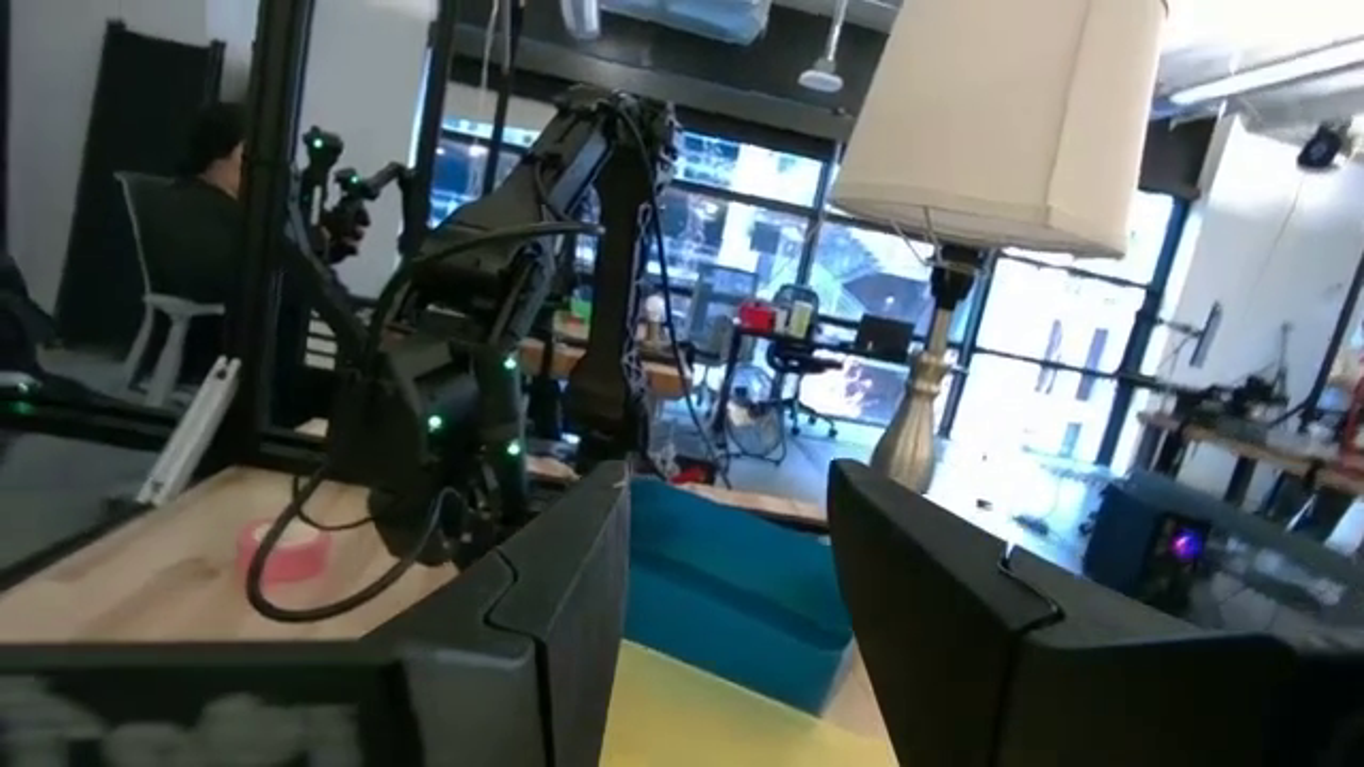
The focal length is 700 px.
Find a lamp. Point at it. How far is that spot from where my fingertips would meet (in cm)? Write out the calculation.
Where the fingertips would meet: pixel (747, 498), depth ≈ 10.9 cm
Lamp: pixel (992, 158), depth ≈ 50.2 cm
Forward = object depth - fingertip depth = 50.2 - 10.9 = 39.3 cm
Right of the fingertips ≈ 21.7 cm
Down from the fingertips ≈ -17.9 cm
Total distance = sqrt(forward^2 + right^2 + down^2) = sqrt(39.3^2 + 21.7^2 + (-17.9)^2) = 48.3 cm
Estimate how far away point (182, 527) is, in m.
0.551
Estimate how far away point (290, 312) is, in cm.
70.3
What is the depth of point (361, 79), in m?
3.588
